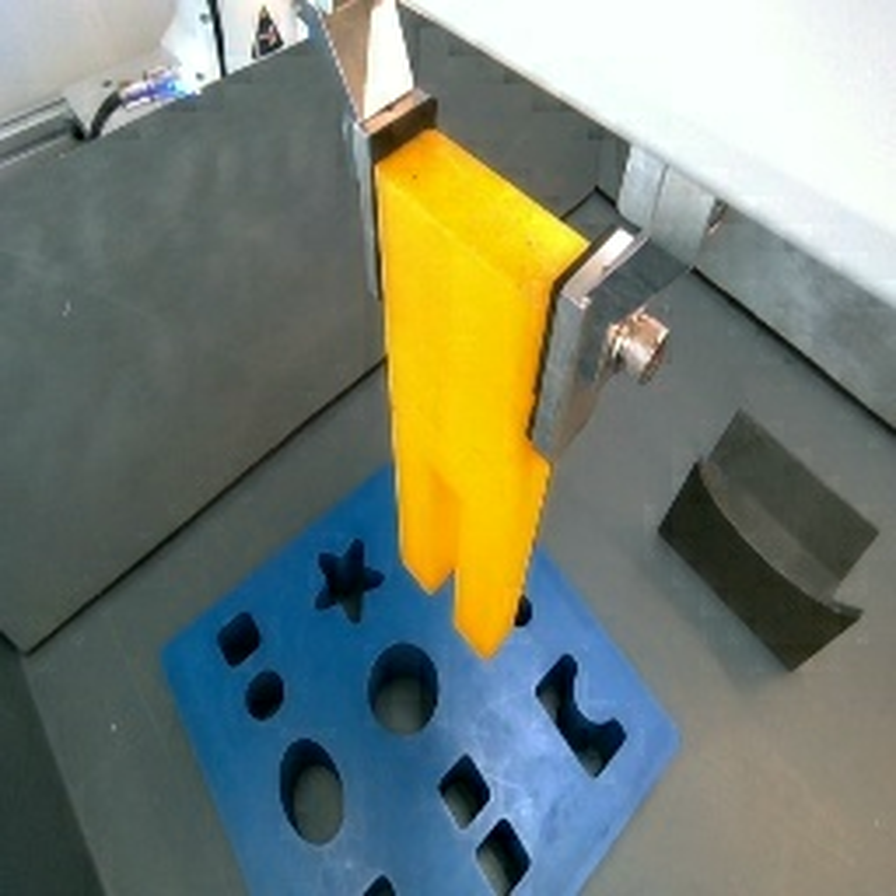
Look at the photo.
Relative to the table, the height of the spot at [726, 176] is 34.0 centimetres.
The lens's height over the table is 38.0 centimetres.
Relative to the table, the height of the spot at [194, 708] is 5.0 centimetres.
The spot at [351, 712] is 4.9 centimetres above the table.
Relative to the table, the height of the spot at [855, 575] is 0.0 centimetres.
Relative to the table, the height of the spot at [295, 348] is 4.0 centimetres.
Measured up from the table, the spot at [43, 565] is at 3.1 centimetres.
